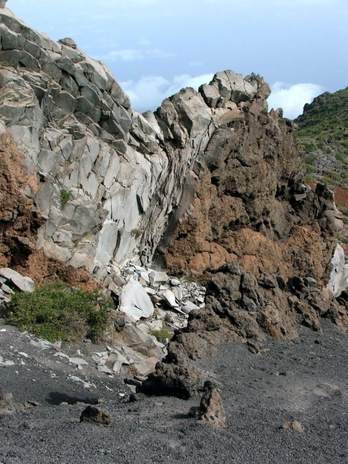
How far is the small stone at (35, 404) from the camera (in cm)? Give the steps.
Endpoints: (27, 404), (41, 404)
Actual size ≈ 22.6 cm
Size in pixels = 41 − 27 = 14 px
Focal length ≈ 560 px
Depth = focal length × actual size / size in pixels = 560 × 22.6 / 14 = 904.0 cm
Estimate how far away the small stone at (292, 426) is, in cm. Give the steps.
Endpoints: (281, 425), (303, 430)
Actual size ≈ 33.2 cm
Size in pixels = √((303 − 281)² + (430 − 425)²) = 23 px
Depth = focal length × actual size / size in pixels = 560 × 33.2 / 23 = 808.3 cm
